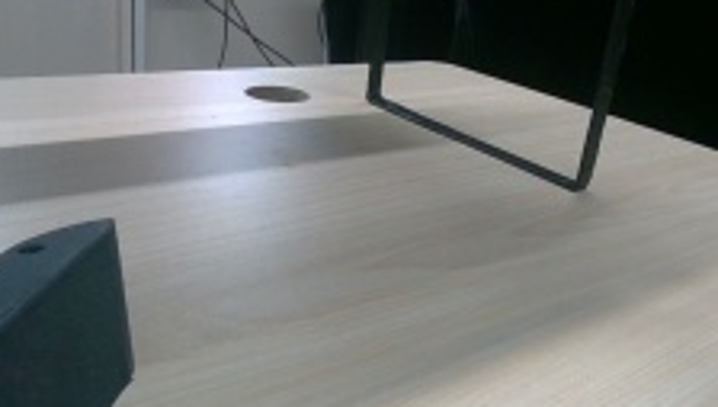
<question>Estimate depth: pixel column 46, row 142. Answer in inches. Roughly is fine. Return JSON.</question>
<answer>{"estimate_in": 16}</answer>
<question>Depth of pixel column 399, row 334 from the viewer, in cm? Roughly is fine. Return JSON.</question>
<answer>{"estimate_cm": 26}</answer>
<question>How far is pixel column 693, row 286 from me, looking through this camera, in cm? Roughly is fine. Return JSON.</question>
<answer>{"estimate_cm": 32}</answer>
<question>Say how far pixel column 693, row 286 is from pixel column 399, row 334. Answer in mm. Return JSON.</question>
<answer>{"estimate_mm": 157}</answer>
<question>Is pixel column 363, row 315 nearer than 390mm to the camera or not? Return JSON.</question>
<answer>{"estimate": true}</answer>
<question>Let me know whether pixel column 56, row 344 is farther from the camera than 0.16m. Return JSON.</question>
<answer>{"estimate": false}</answer>
